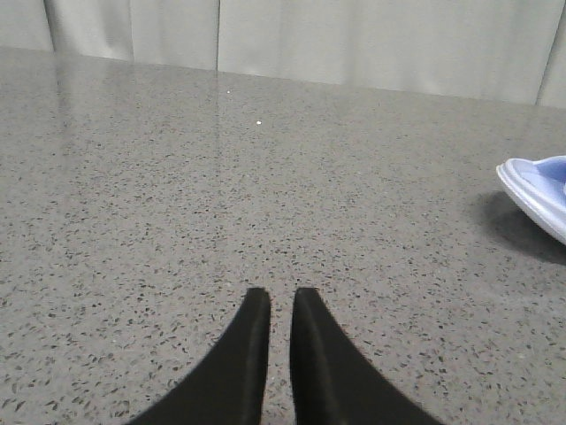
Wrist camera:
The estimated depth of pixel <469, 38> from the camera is 0.568 meters.
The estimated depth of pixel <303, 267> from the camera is 0.241 meters.
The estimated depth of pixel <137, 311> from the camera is 0.202 meters.
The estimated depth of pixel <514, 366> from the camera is 0.194 meters.
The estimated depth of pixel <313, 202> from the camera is 0.307 meters.
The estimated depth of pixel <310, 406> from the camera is 0.078 meters.
